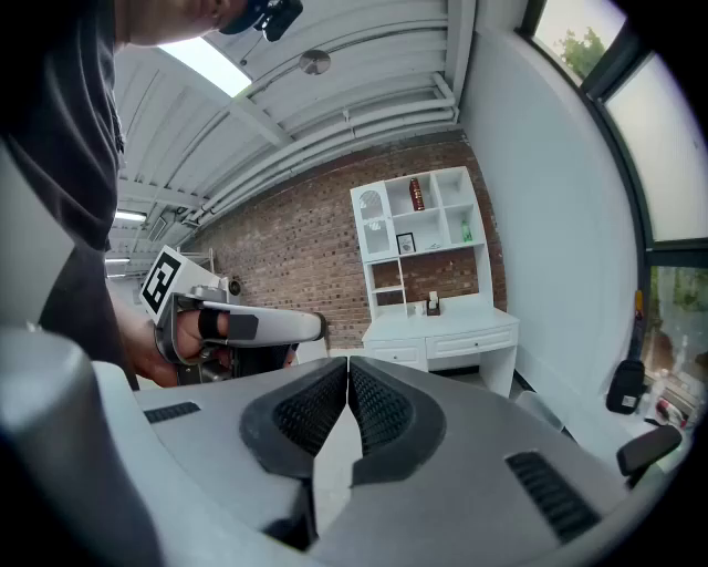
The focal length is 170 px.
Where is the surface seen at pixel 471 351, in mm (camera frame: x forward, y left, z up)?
(845, -732, -449)

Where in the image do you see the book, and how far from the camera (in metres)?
(416, 194), 1.201 metres

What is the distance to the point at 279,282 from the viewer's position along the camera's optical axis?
204.1 centimetres

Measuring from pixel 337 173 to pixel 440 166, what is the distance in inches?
43.56

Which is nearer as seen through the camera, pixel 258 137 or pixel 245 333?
pixel 245 333

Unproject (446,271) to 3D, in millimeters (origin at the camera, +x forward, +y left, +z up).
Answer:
(1464, -898, 58)

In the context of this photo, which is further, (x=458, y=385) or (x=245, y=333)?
(x=245, y=333)

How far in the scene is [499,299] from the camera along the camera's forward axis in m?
1.312

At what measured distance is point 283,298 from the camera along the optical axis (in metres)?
2.035

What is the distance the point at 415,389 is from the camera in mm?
69

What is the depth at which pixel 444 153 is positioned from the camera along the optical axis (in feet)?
4.464

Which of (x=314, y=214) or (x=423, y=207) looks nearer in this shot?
(x=423, y=207)

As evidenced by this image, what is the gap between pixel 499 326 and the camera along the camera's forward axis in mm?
796

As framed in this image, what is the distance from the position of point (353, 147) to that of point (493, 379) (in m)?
2.676

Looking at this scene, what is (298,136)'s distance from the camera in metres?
1.614

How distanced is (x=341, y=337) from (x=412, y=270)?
1.056 meters

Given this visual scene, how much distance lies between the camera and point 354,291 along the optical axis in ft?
5.753

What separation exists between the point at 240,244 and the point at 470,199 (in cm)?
287.0
